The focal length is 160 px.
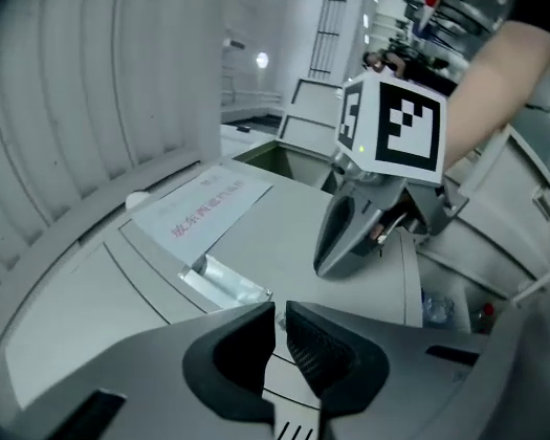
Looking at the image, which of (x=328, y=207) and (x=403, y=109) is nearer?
(x=403, y=109)

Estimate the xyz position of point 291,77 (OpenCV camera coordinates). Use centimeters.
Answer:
(58.8, -562.9, 501.7)

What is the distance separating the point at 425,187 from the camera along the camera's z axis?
93 mm

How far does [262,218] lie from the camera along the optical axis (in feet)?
0.82

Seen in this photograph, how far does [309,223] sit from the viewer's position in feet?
0.83

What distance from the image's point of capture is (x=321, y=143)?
51.8 centimetres

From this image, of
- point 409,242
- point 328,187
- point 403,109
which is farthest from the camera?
point 328,187

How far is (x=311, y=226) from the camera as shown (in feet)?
0.81

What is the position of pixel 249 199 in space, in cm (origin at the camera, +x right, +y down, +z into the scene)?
(-4.5, -3.7, 28.0)

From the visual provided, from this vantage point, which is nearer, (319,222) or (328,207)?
(328,207)

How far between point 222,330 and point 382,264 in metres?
0.23

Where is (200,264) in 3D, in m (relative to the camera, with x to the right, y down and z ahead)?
(-0.092, 0.054, 0.182)

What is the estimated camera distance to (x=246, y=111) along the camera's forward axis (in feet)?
14.36

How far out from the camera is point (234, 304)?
0.15 metres

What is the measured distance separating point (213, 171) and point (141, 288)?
0.27m

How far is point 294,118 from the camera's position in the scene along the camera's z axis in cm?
52.7

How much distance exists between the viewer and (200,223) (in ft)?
0.75

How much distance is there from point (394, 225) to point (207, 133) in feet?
5.05

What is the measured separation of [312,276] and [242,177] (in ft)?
0.81

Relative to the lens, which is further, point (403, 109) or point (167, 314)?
point (167, 314)

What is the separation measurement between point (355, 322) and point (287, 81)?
756.6 centimetres

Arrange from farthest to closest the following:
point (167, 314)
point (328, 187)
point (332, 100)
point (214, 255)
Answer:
1. point (328, 187)
2. point (332, 100)
3. point (214, 255)
4. point (167, 314)

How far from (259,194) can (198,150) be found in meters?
1.32
